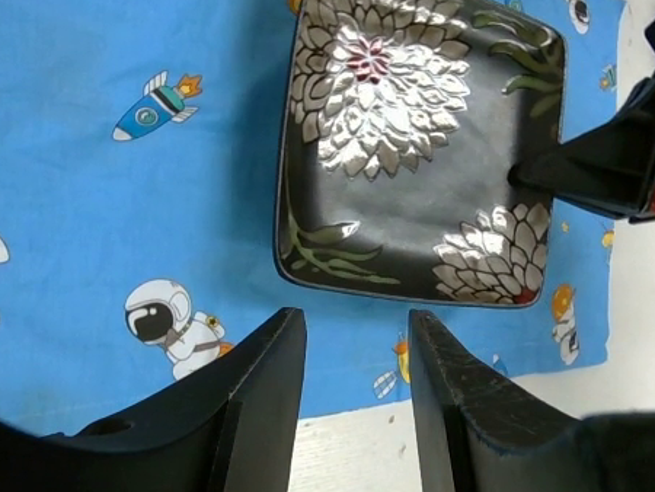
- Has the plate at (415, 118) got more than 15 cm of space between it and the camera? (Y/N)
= Y
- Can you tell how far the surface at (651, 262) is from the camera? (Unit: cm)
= 59.5
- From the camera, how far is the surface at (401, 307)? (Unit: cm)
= 40.7
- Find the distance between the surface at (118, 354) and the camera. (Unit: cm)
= 30.7
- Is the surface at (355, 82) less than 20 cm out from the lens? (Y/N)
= N
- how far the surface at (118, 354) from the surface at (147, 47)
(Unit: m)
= 0.163
